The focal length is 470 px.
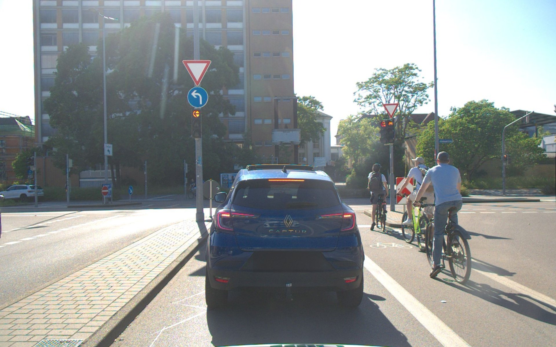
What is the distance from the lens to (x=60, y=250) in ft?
31.2

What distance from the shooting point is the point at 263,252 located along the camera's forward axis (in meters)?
4.84

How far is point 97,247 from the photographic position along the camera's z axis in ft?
32.0

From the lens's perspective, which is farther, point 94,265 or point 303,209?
point 94,265

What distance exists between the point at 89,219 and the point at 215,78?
38858mm

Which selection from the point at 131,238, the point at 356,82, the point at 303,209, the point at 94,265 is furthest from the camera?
the point at 356,82

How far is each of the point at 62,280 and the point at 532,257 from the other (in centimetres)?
789

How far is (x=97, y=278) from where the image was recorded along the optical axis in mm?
6263

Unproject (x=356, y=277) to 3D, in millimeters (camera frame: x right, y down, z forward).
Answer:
(798, 1094, 5032)

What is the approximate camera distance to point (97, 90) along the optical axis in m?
49.0

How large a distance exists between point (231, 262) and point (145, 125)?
161ft

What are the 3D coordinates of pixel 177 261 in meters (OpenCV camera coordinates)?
(-1.68, 1.39, 7.45)

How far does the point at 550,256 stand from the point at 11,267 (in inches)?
381

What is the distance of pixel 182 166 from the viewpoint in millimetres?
51945

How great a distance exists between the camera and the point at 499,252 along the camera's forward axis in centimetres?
921

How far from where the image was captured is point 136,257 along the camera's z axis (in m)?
7.74

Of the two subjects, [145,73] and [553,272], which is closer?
[553,272]

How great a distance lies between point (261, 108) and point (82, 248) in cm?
7068

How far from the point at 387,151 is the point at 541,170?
2822 cm

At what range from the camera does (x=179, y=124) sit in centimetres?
5965

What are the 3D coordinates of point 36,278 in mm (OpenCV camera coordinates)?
(-3629, 1515, 6890)

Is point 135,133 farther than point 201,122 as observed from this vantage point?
No

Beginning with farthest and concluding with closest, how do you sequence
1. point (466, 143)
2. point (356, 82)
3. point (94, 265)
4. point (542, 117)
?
point (542, 117), point (356, 82), point (466, 143), point (94, 265)
